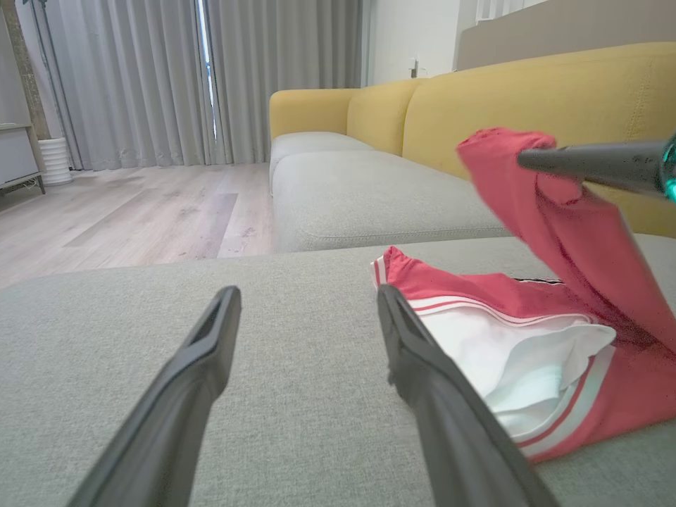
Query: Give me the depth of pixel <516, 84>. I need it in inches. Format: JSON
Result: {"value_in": 36.4}
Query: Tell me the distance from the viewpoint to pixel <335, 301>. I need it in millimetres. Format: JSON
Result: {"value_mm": 326}
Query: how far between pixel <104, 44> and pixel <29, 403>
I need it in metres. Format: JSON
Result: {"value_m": 3.876}
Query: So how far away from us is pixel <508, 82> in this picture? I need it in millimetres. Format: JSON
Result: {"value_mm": 952}
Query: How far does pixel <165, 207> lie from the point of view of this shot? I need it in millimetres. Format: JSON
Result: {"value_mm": 1981}
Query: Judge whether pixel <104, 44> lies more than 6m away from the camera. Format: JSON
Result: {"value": false}
